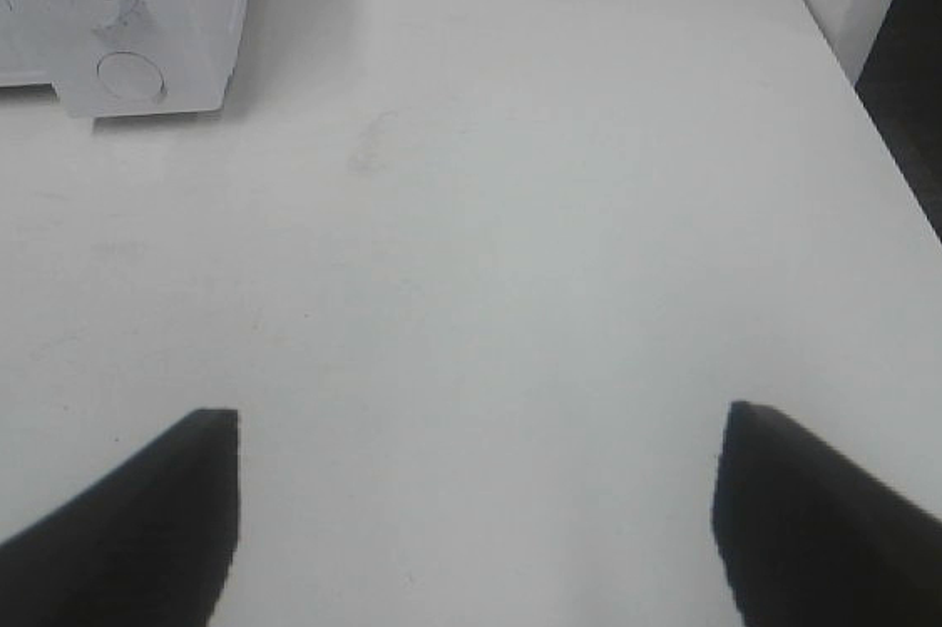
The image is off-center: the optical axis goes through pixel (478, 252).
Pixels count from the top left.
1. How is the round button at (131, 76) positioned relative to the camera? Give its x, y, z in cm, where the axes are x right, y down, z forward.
[-20.0, -10.0, 48.5]
